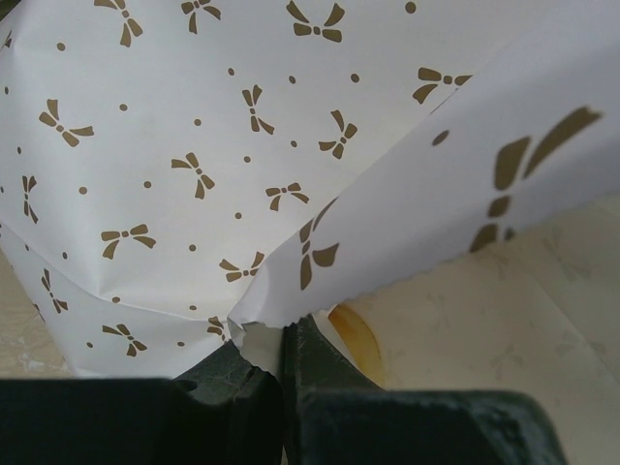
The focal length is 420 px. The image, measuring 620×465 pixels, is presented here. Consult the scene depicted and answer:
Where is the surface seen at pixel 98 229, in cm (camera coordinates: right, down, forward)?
(-8.4, -0.1, 16.4)

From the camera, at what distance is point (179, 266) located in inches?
6.57

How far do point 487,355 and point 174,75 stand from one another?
0.256m

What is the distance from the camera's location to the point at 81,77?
0.163 m

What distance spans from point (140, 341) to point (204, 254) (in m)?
0.044

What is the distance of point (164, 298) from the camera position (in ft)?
0.539

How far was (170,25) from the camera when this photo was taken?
16.1 centimetres

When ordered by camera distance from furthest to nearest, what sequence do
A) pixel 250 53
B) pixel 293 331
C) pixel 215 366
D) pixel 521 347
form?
pixel 521 347 > pixel 250 53 > pixel 293 331 > pixel 215 366

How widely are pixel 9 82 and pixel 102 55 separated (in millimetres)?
41

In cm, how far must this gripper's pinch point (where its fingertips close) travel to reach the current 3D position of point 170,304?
5.0

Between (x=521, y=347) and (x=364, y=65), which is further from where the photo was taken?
(x=521, y=347)

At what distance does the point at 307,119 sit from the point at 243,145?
1.09 inches

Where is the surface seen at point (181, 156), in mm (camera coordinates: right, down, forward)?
(-51, -30, 166)

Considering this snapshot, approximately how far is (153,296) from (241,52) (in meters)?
0.102

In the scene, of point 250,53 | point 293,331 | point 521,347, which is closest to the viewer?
point 293,331

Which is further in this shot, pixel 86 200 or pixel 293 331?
pixel 86 200

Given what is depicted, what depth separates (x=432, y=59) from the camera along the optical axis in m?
0.161

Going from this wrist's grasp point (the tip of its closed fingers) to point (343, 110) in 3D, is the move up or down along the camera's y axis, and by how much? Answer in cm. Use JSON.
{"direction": "up", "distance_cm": 7.4}

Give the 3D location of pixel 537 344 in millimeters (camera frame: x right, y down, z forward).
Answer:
(150, 74, 274)

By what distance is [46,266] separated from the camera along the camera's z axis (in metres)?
0.174

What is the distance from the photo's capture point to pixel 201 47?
162 mm

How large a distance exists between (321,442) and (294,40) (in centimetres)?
15.9

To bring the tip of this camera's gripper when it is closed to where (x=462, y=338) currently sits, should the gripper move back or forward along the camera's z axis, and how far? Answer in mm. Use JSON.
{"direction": "forward", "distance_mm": 139}

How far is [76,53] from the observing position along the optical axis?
0.162 metres

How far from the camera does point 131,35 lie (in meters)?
0.162

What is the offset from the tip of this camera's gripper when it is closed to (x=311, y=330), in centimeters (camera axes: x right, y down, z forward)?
(0.8, 0.0, -4.1)

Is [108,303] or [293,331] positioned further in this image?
[108,303]
